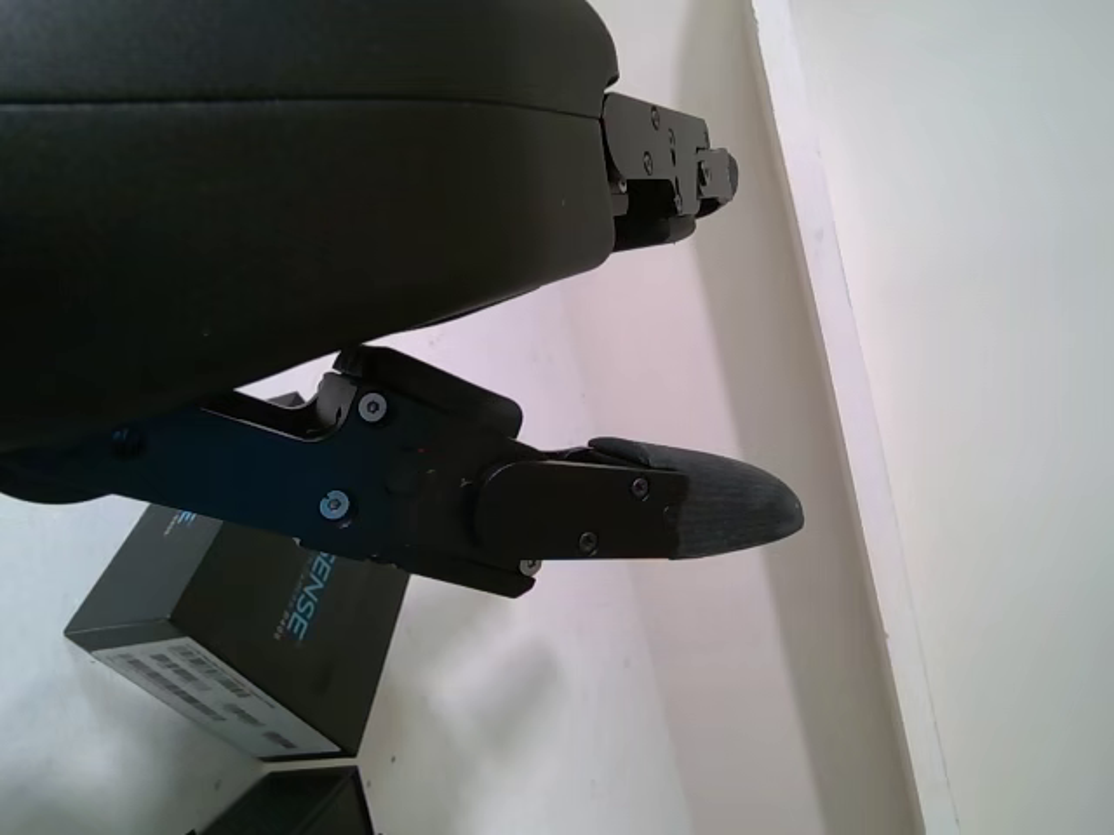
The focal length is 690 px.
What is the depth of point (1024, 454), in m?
0.483
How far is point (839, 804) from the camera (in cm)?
57.0
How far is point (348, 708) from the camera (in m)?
0.206
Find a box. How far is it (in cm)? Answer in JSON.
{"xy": [256, 634], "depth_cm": 17.9}
